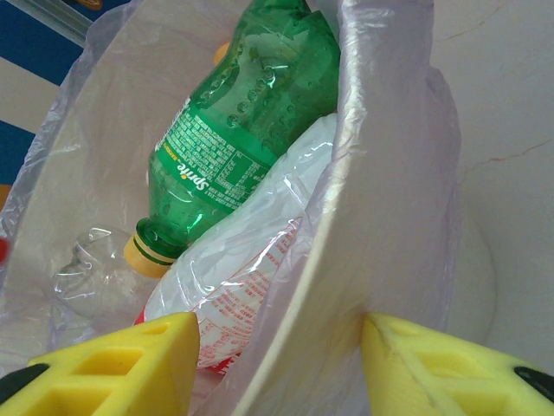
Compute the depth of pixel (110, 293) in camera coordinates.

Approx. 25.9cm

So how far away from us is pixel (356, 178) in this picture?

Approx. 7.9cm

Distance from camera: which is greater, pixel (456, 365) or pixel (181, 49)?

Pixel (181, 49)

What depth would a depth sensor at the camera report for pixel (491, 298)?

Approx. 29.4cm

What distance is pixel (419, 85) from the camera at?

Approx. 9.9cm

